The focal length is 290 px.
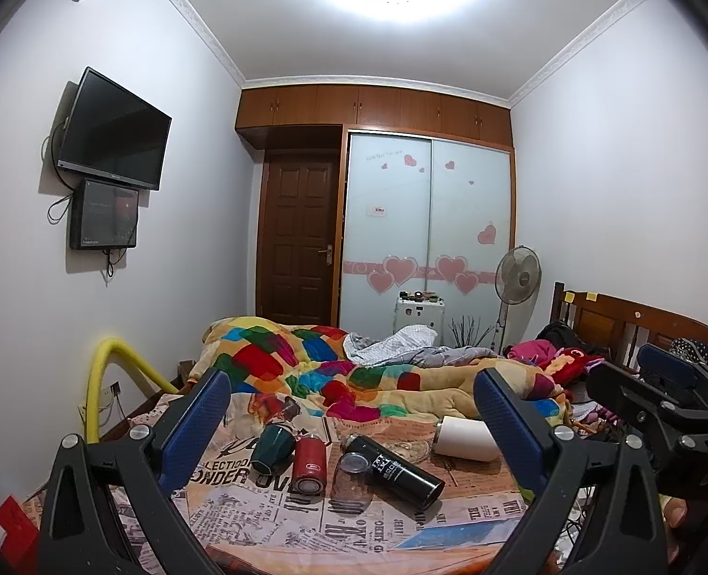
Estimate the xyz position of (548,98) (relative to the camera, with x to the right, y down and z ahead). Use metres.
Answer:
(1.467, -1.421, 1.474)

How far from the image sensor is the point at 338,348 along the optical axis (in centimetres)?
128.7

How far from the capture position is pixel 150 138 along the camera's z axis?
42.40 inches

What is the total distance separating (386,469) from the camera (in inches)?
16.50

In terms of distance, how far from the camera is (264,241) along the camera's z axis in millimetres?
2969

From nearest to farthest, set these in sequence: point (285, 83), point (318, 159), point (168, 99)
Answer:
1. point (168, 99)
2. point (285, 83)
3. point (318, 159)

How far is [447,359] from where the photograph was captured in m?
1.023

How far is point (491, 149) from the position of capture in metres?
2.203

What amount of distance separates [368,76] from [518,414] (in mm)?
2772

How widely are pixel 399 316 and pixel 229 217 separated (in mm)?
1720

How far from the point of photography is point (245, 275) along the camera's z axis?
2934 mm

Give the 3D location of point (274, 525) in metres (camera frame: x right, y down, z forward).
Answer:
(-0.124, 0.371, 0.329)

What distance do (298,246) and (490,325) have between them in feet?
6.632

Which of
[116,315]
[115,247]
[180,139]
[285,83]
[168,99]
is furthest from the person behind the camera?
[285,83]

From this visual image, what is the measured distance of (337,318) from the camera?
243.6 cm

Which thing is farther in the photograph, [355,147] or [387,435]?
[355,147]

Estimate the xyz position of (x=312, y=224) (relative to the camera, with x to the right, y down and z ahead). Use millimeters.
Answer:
(-429, -649, 2926)

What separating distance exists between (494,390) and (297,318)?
3052 mm

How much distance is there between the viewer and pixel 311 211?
2.910 meters

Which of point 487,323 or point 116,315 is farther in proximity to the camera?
point 487,323

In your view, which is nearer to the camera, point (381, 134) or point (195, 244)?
point (195, 244)

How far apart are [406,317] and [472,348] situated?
1.014 meters

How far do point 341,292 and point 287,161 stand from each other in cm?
158.3
